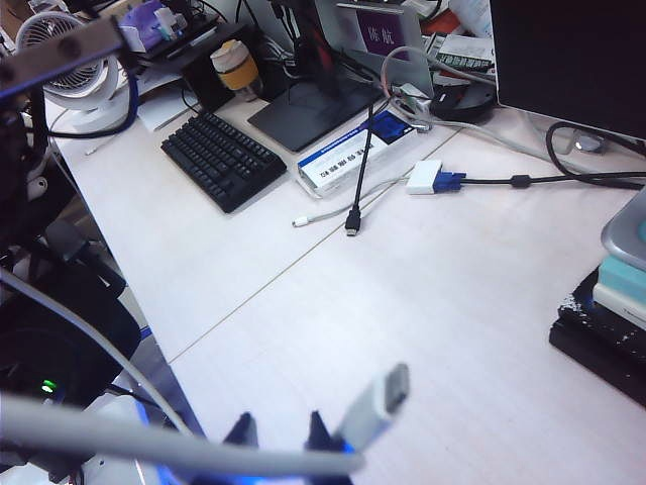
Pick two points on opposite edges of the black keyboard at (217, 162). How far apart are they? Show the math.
Actual size ≈ 13.2 cm
Endpoints: (197, 183), (245, 136)
Size in the image = sqrt((245 - 197)^2 + (183 - 136)^2) = 67 px
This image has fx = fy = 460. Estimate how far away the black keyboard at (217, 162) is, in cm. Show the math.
Distance = focal length * actual size / size in the image = 460 * 13.2 / 67 = 90.6 cm
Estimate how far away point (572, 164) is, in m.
0.593
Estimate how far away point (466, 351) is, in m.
0.472
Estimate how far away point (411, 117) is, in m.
0.780
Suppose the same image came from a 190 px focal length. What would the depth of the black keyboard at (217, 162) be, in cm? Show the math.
Distance = focal length * actual size / size in the image = 190 * 13.2 / 67 = 37.4 cm
